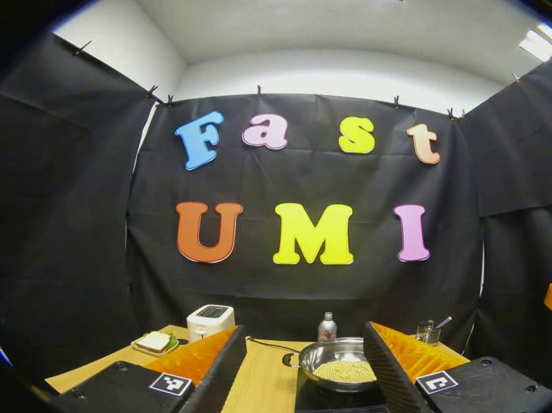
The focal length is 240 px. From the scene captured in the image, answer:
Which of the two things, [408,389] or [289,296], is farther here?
[289,296]

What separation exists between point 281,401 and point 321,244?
2.327 feet

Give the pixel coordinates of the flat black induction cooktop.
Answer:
[336,410]

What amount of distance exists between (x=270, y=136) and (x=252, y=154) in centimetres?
13.8

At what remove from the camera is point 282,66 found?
1.324 meters

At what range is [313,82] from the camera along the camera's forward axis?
1.258 m

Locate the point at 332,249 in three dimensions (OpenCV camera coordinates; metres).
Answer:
(0.234, 0.204, 0.940)

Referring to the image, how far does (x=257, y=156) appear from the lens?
3.567 feet

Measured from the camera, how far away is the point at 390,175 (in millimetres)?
990

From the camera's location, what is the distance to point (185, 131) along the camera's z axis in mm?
1139

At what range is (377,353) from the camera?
0.309 feet

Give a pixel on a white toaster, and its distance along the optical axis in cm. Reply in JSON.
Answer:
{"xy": [211, 320], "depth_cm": 59.6}

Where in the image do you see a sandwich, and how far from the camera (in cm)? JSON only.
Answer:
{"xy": [156, 341], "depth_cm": 55.1}

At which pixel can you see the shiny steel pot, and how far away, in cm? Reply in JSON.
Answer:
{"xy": [339, 352], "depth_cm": 47.3}

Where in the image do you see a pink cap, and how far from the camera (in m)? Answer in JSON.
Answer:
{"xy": [326, 325], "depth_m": 0.602}

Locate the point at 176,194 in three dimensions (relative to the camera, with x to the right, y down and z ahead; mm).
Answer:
(-470, -70, 1027)

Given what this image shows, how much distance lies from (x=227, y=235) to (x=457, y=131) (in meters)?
1.383

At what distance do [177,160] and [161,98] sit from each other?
1.911 feet

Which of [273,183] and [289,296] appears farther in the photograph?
[273,183]

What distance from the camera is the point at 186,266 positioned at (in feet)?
3.063

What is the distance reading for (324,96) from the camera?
3.785 feet

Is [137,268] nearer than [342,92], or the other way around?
[137,268]
